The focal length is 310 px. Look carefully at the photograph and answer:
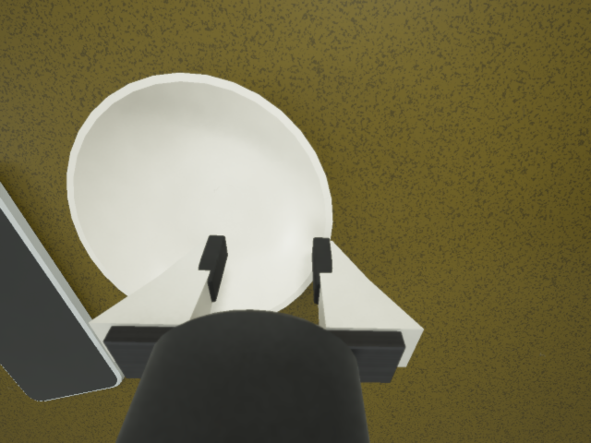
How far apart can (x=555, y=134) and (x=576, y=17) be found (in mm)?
46

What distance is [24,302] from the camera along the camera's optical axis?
18.8cm

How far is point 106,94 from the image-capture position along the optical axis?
0.148 m

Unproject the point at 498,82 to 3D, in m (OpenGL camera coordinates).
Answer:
(0.090, 0.062, -0.137)

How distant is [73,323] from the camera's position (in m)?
0.192

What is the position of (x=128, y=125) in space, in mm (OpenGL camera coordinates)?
(-74, 43, -137)

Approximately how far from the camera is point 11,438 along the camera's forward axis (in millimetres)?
252

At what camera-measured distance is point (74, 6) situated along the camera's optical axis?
136 mm

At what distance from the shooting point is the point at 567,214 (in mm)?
157

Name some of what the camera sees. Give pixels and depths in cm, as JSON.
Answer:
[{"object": "bowl", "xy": [198, 185], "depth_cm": 15.8}, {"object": "phone", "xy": [44, 319], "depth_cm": 19.2}]

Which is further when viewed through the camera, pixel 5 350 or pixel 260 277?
pixel 5 350

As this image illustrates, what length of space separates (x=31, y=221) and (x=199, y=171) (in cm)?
10.7

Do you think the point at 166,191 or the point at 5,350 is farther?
the point at 5,350

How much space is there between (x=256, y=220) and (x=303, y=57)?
0.081 meters

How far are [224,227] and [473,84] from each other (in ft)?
0.450

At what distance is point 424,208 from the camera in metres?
0.160

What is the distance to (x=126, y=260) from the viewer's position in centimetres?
16.1
